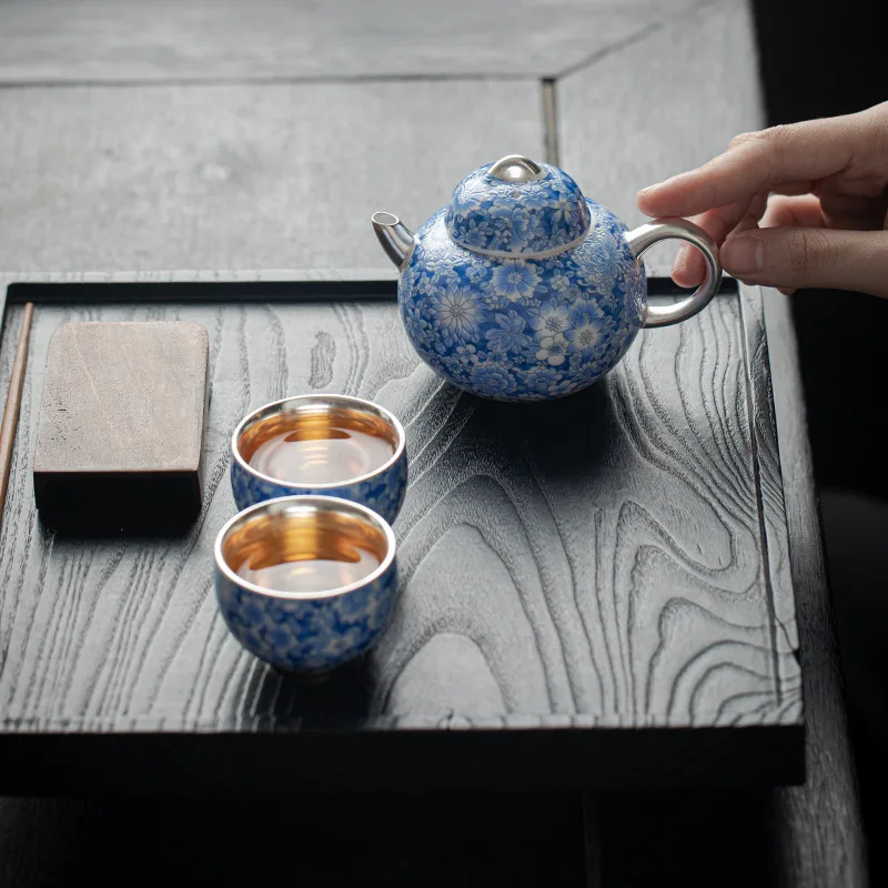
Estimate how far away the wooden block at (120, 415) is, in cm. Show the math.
Opposite edges: (120, 321), (120, 535)
Real span ≈ 7.9 cm
Apparent span = 535 − 321 = 214 px
Focal length ≈ 2490 px
Depth = focal length × real span / apparent span = 2490 × 7.9 / 214 = 91.9 cm
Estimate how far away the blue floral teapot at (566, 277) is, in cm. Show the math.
Opposite edges: (386, 255), (718, 257)
Real span ≈ 12.4 cm
Apparent span = √((718 − 386)² + (257 − 255)²) = 332 px
Depth = focal length × real span / apparent span = 2490 × 12.4 / 332 = 93.0 cm
